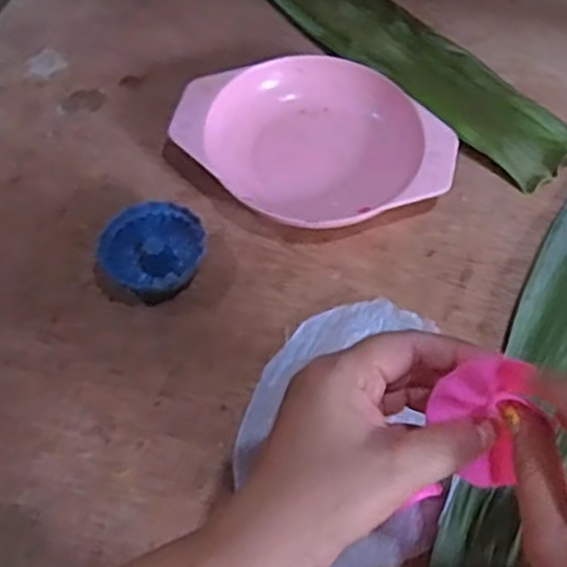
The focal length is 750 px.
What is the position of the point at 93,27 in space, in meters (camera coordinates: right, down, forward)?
(-0.145, -0.201, 0.616)

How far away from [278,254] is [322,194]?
0.197 feet

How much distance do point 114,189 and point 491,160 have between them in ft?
0.859

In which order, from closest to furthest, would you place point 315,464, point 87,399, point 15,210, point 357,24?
point 315,464
point 87,399
point 15,210
point 357,24

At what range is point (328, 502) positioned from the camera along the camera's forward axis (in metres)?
0.275

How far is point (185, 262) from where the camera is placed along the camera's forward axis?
487 mm

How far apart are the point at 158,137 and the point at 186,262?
109 millimetres

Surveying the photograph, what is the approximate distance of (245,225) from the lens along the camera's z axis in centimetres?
51.2

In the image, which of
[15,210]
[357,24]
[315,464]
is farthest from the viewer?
[357,24]

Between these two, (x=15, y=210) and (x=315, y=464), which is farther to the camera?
(x=15, y=210)

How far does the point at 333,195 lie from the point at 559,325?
180 millimetres

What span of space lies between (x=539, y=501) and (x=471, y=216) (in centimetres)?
26.8

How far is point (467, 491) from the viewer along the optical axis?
413mm

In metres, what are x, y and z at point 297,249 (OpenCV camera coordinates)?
(0.011, -0.023, 0.500)

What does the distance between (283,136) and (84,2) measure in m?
0.222

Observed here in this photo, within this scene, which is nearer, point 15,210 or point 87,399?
point 87,399

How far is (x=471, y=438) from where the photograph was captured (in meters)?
0.295

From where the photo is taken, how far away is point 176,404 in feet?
1.470

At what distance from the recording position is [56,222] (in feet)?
1.698

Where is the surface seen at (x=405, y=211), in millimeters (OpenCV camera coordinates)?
(86, -50, 514)

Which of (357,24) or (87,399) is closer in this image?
(87,399)

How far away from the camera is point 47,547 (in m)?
0.415

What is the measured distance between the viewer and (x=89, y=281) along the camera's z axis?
19.45 inches
